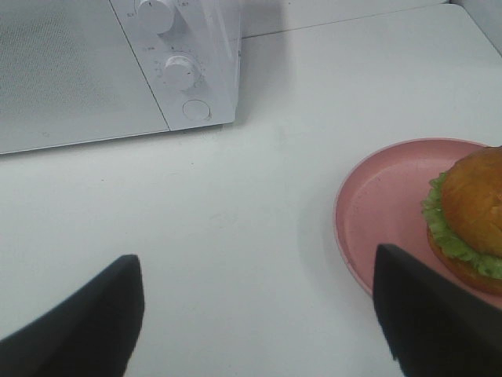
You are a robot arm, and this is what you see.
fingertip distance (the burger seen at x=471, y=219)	24.3 cm.
